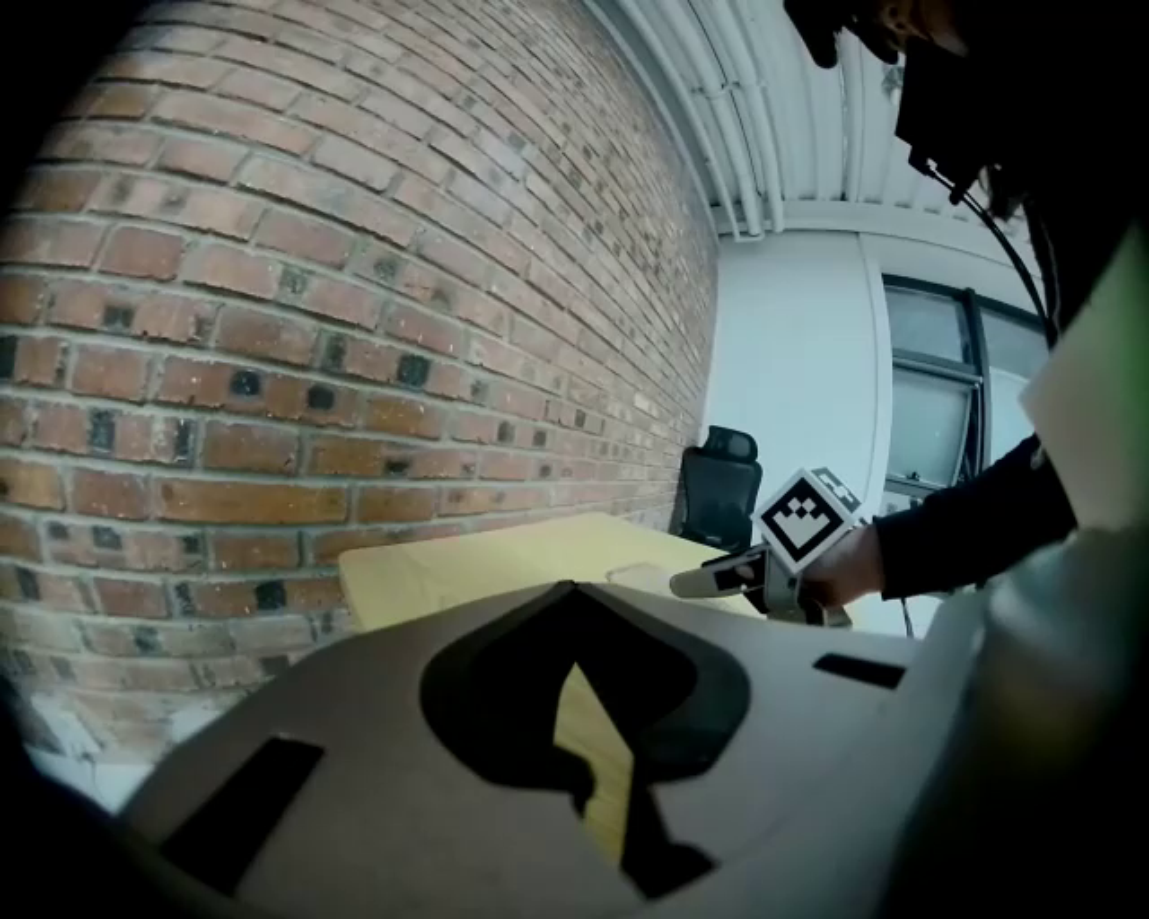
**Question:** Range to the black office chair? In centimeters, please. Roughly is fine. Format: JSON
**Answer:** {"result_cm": 140}

